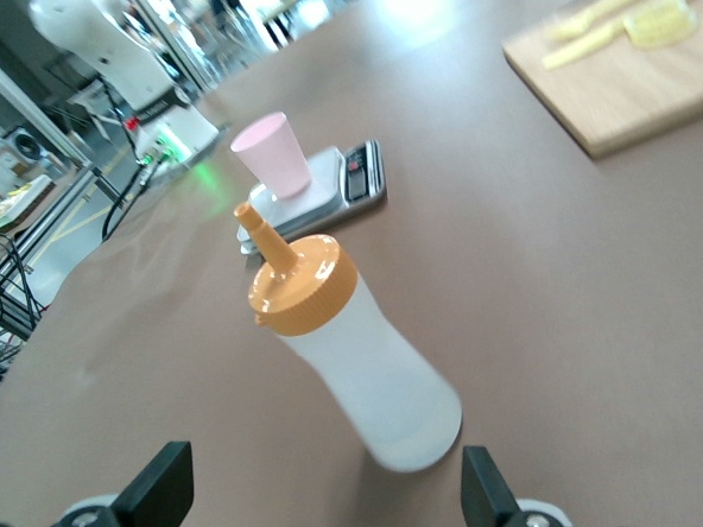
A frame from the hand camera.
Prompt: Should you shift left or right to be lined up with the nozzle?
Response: left

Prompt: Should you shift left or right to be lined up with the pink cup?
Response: left

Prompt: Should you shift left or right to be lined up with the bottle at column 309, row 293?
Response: left

